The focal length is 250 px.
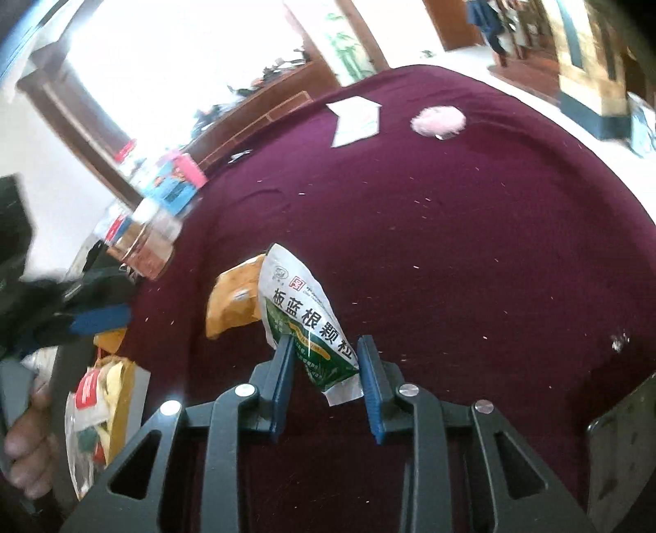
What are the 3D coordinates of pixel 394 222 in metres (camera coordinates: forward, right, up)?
(0.191, 0.053, 0.042)

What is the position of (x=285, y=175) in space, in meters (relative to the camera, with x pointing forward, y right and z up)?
(0.340, -0.060, 0.145)

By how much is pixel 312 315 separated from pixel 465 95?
1.185 ft

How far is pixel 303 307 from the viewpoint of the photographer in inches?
4.60

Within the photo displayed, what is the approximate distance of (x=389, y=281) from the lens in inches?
6.45

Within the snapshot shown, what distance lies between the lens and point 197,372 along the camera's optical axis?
207 mm

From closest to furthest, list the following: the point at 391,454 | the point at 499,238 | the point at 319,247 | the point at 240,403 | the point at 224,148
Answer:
the point at 240,403 < the point at 391,454 < the point at 499,238 < the point at 319,247 < the point at 224,148

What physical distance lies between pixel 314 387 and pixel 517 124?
12.17 inches

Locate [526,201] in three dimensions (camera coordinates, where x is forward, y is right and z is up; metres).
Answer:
(0.137, 0.146, 0.054)

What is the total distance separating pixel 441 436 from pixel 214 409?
69mm

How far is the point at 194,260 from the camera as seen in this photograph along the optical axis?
0.342 meters

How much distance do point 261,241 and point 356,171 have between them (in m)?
0.128

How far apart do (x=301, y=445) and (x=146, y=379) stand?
0.800ft

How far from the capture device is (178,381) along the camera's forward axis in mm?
214

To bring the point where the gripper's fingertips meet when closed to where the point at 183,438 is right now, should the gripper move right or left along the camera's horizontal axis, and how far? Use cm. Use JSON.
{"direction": "left", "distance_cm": 4.6}

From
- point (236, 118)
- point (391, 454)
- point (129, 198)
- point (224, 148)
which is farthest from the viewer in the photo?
point (129, 198)

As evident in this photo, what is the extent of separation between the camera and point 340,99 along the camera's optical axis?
1.450 feet

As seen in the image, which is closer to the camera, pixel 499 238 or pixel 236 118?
pixel 499 238

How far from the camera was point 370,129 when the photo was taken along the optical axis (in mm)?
303

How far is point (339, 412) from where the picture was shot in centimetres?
13.1

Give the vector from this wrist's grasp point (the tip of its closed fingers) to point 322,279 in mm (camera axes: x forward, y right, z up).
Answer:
(65, -5, 33)

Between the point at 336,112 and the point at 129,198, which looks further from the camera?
the point at 129,198

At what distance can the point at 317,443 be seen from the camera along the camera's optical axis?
4.89 inches

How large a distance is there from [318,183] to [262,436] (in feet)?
0.875

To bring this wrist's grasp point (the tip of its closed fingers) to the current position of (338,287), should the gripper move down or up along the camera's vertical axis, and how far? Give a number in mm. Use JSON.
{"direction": "up", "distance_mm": 28}

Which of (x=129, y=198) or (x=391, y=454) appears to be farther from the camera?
(x=129, y=198)

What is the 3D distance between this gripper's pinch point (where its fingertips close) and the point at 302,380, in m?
0.043
